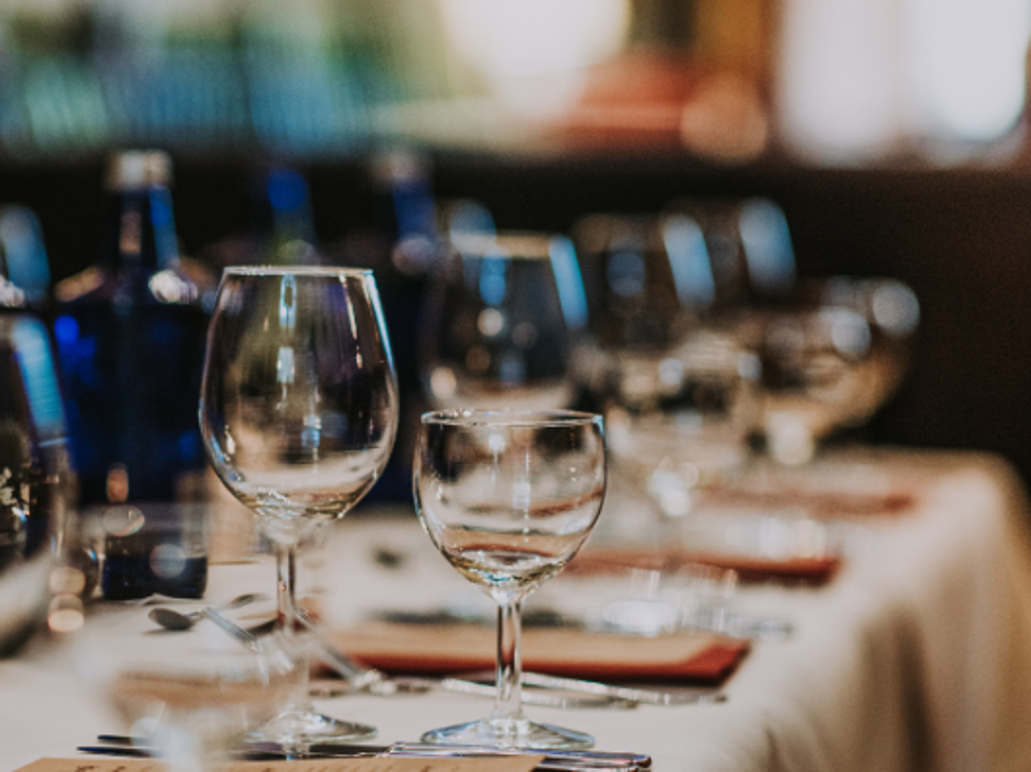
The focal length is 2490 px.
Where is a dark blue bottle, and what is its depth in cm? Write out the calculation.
Position in the image: (137, 379)
Edges: (129, 153), (145, 593)
Size in the image = √((145 - 129)² + (593 - 153)²) = 440 px
True size ≈ 23.3 cm
Distance = focal length · true size / size in the image = 2490 · 23.3 / 440 = 131.9 cm
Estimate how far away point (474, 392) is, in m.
1.505
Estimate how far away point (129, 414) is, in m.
1.317
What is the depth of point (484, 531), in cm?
95.7
